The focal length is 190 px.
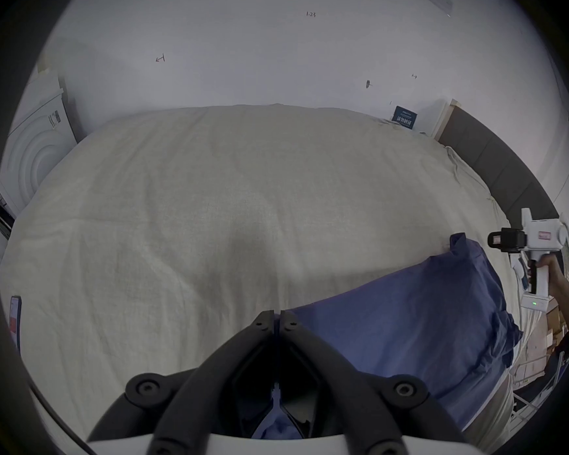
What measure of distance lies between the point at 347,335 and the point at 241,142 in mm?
449

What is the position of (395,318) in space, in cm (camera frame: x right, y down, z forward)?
(14.7, 11.9, 19.7)

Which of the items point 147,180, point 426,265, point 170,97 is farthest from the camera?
point 170,97

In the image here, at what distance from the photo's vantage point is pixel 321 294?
0.720ft

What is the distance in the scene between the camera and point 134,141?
0.41 meters

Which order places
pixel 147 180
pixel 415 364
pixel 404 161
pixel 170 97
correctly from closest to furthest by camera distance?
pixel 415 364
pixel 147 180
pixel 404 161
pixel 170 97

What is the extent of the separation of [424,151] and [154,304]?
986 millimetres

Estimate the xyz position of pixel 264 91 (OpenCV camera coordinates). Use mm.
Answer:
(-85, -626, 704)

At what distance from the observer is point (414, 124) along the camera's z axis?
851mm

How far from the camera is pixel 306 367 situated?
2.41 inches

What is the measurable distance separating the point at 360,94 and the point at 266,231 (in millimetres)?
926

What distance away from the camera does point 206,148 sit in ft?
1.27

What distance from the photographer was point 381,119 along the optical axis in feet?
2.56

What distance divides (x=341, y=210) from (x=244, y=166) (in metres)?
0.21

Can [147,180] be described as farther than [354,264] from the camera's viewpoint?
Yes

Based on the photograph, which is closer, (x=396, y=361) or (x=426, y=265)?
(x=396, y=361)

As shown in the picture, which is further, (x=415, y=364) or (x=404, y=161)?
(x=404, y=161)

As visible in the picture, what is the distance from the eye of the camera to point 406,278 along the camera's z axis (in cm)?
23.4

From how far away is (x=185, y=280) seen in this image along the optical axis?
0.667ft

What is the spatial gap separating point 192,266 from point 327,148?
42.0 cm

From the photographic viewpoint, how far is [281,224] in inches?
10.85

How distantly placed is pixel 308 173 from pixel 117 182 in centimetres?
42.0

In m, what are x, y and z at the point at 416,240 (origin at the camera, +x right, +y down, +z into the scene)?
(0.254, 0.023, 0.299)
